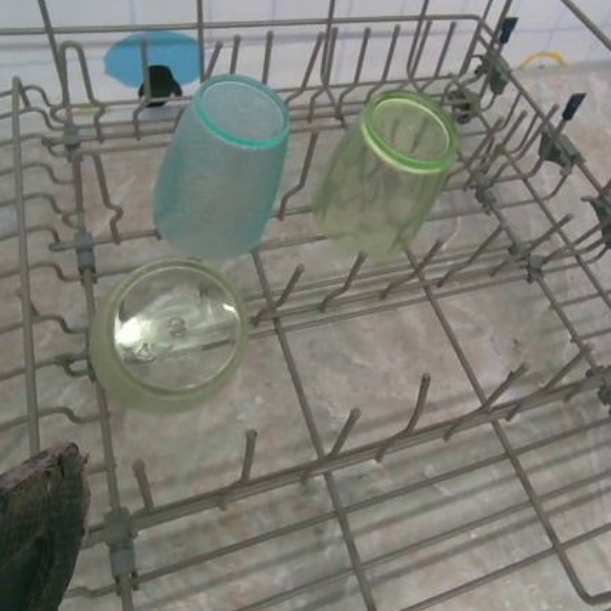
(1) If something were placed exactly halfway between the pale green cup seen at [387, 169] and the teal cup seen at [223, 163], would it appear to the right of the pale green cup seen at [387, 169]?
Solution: no
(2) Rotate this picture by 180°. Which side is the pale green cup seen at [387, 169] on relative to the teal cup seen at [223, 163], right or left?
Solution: left
